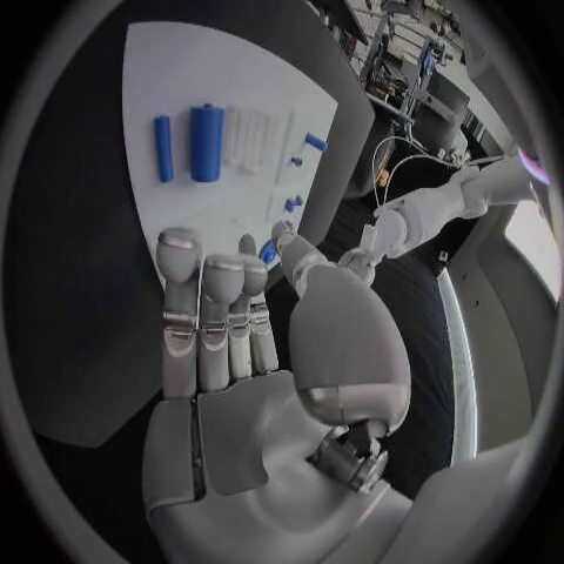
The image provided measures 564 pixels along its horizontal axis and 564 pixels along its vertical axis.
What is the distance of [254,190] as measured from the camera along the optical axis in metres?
0.24

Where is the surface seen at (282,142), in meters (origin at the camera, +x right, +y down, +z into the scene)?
(0.008, -0.179, 0.217)

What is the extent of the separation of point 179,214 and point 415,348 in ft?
5.41

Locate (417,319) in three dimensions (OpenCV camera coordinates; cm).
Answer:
(146.2, 31.6, 124.3)

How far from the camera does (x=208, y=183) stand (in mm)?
166

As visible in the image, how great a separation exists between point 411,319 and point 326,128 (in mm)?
1636

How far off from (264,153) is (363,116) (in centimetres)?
45.3

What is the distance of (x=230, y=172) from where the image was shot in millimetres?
182

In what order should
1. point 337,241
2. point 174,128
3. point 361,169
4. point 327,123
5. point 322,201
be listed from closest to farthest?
point 174,128
point 327,123
point 322,201
point 361,169
point 337,241

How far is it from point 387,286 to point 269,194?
62.23 inches

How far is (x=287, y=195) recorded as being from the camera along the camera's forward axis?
0.31m

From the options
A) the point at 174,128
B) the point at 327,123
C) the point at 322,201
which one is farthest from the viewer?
the point at 322,201

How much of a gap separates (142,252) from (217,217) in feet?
0.35

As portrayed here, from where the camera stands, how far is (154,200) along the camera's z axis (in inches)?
5.01

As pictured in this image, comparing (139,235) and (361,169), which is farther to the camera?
(361,169)

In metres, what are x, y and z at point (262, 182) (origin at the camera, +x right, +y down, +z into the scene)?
(-0.024, -0.130, 0.239)

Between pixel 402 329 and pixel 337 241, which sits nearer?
pixel 402 329

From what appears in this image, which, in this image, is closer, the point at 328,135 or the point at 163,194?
the point at 163,194

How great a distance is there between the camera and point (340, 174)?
0.50m

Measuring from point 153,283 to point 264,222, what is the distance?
0.22m

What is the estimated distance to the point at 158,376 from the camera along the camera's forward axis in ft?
0.91

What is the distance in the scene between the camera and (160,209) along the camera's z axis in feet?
0.45

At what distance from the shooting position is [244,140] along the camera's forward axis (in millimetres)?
167
